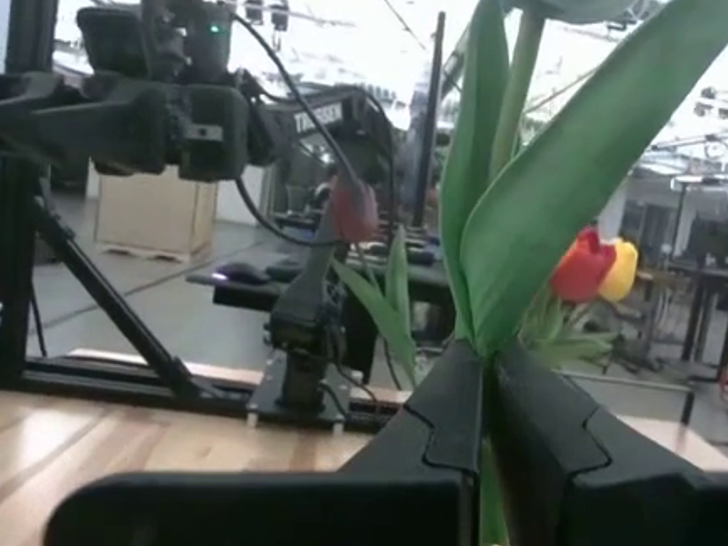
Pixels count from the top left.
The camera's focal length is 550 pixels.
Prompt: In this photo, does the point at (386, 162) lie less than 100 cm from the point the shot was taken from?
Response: yes

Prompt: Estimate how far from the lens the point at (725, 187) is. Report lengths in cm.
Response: 422.4 cm

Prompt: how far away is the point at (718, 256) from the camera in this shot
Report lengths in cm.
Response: 427.4 cm

